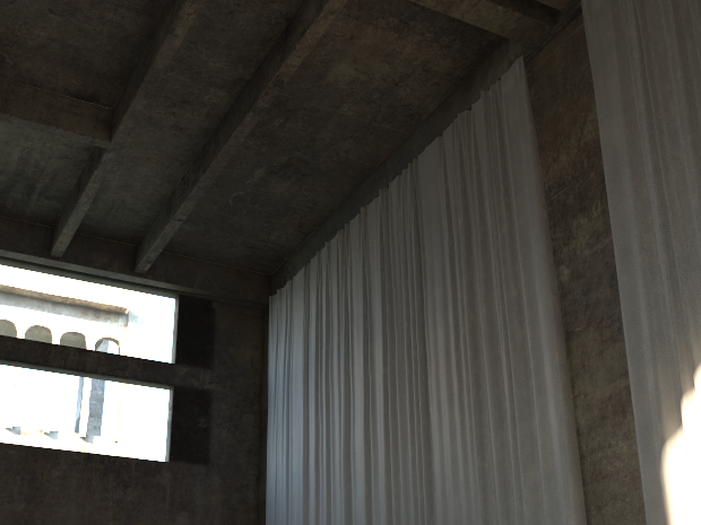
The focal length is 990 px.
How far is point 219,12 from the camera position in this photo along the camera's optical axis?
12500 mm

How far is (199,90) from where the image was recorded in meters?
13.9

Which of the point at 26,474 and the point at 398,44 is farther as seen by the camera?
the point at 26,474

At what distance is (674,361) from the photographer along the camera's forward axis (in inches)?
344

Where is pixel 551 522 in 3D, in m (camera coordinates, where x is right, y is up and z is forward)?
(2.01, -2.60, 9.72)

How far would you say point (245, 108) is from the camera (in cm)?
1354

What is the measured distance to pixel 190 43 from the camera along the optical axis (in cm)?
1299

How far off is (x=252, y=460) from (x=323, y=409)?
2892 mm

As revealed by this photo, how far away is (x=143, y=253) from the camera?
17.1 m

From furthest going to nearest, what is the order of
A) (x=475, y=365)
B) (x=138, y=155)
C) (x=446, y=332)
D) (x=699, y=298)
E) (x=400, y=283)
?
(x=138, y=155) > (x=400, y=283) > (x=446, y=332) > (x=475, y=365) > (x=699, y=298)

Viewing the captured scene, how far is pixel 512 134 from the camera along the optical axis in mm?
11967

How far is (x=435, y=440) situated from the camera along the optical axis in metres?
12.0

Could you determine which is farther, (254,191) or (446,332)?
(254,191)

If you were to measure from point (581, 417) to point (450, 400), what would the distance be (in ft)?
7.48

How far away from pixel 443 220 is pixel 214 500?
6881 millimetres

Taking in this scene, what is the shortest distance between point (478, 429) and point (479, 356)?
913mm

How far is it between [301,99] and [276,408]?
5.49 meters

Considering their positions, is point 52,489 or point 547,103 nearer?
point 547,103

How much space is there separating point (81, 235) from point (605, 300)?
33.8 ft

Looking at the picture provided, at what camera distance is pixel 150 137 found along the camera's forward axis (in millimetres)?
14821

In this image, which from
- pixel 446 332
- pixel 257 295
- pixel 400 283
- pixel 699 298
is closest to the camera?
pixel 699 298

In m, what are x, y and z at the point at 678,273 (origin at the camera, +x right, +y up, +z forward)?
(2.98, -0.10, 8.91)

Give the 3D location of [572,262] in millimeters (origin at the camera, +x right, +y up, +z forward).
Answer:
(2398, -2, 10664)
